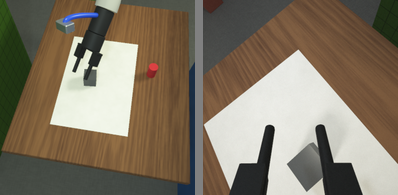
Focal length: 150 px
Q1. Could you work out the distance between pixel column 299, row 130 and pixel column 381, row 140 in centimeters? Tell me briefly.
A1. 13.1 centimeters

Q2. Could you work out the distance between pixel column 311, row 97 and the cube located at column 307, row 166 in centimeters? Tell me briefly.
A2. 11.8 centimeters

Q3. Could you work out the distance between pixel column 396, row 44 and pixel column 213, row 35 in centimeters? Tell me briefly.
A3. 138.1 centimeters

